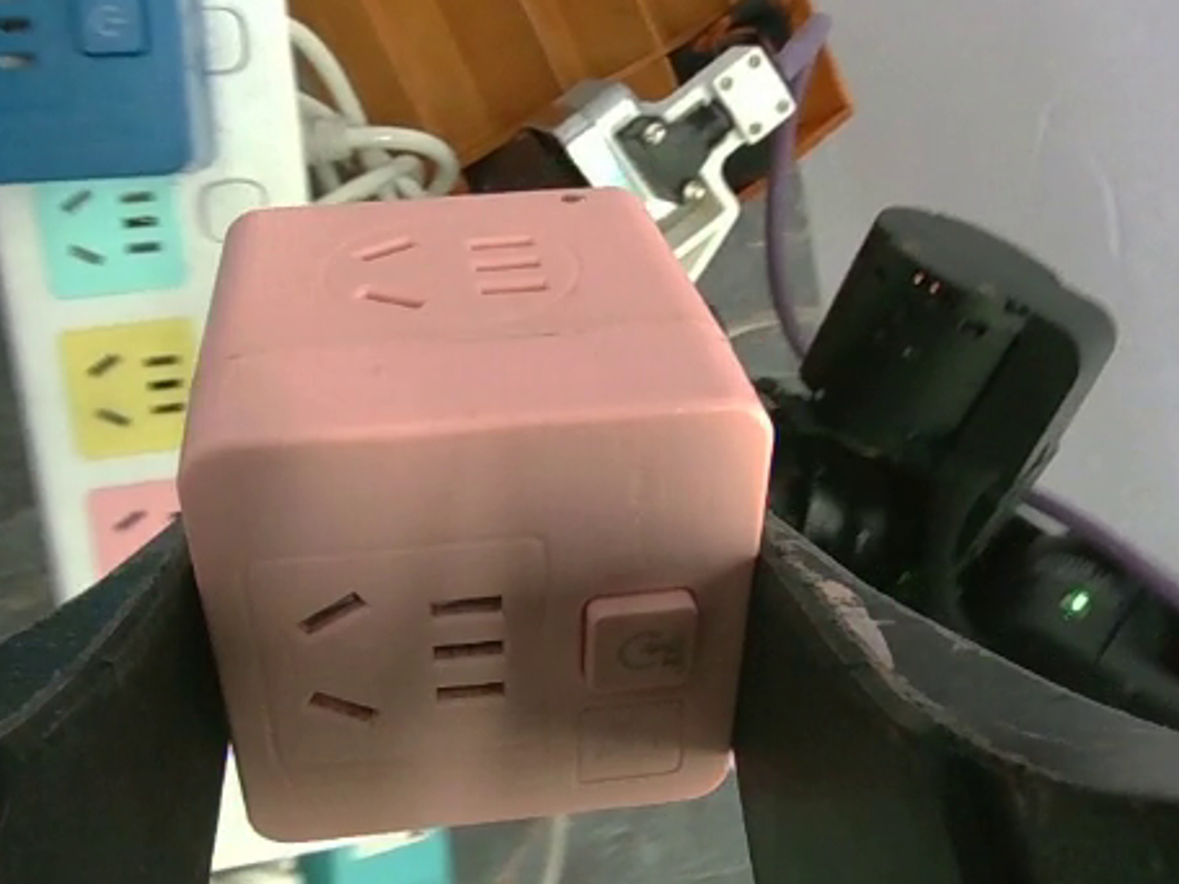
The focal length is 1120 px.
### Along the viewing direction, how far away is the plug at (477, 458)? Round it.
Around 4 inches

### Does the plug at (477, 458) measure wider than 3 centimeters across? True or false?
True

